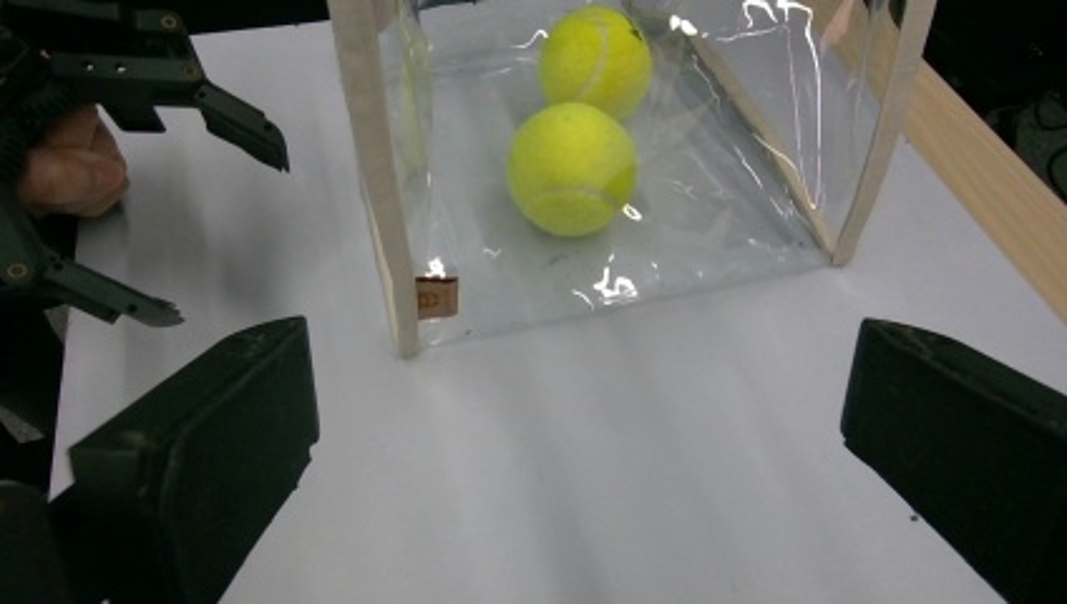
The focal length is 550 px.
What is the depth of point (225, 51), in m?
0.360
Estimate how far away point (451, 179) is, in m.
0.322
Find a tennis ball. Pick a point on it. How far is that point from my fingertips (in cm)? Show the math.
Where the fingertips would meet: pixel (575, 343), depth: about 11.2 cm
Tennis ball: pixel (572, 157), depth: about 25.7 cm
Ahead = object depth - fingertip depth = 25.7 - 11.2 = 14.5 cm
Right of the fingertips: about 1.0 cm
Down from the fingertips: about -7.7 cm
Total distance = sqrt(ahead^2 + right^2 + down^2) = sqrt(14.5^2 + 1.0^2 + (-7.7)^2) = 16.4 cm
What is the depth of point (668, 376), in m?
0.267
